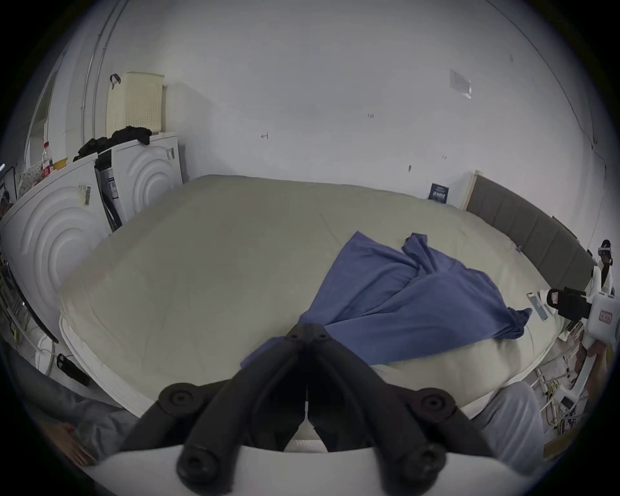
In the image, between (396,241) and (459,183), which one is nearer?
(396,241)

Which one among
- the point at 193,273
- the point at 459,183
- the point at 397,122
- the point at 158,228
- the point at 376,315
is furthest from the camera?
the point at 459,183

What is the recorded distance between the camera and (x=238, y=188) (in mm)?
833

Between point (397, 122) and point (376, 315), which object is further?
point (397, 122)

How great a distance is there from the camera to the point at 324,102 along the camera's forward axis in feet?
2.825

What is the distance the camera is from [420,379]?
0.672ft

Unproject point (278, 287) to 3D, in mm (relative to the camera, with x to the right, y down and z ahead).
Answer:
(-63, 75, 348)

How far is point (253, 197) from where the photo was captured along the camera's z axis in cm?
73.5

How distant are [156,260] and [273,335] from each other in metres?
0.364

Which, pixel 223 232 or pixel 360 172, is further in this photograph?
pixel 360 172

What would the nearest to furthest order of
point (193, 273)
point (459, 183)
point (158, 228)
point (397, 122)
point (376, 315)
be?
point (376, 315) → point (193, 273) → point (158, 228) → point (397, 122) → point (459, 183)

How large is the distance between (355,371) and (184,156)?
60.48 inches

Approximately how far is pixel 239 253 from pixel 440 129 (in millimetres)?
1420

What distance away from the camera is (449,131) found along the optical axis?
862 millimetres

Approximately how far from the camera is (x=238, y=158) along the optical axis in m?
1.064

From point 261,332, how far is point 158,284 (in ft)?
0.858

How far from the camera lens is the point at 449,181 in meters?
1.071

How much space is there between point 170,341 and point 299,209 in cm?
56.9

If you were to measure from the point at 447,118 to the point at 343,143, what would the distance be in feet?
2.629

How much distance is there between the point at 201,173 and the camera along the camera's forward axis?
1.113 metres

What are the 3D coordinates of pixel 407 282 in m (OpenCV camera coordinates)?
(0.217, 0.075, 0.369)

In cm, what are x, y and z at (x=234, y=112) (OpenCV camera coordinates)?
(-48.0, -86.4, 88.6)

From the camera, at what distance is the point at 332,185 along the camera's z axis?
1.029 m
